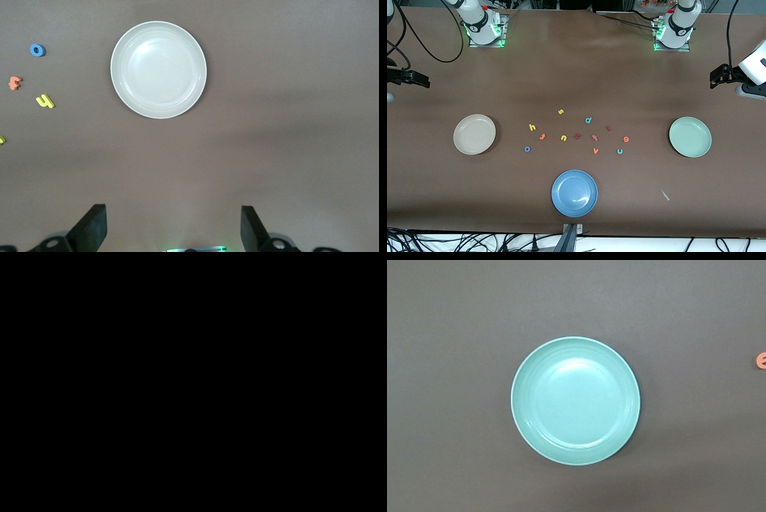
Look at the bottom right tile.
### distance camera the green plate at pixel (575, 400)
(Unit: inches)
The z-distance from the camera to the green plate at pixel (575, 400) is 21.9in.

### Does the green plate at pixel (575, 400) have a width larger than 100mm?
Yes.

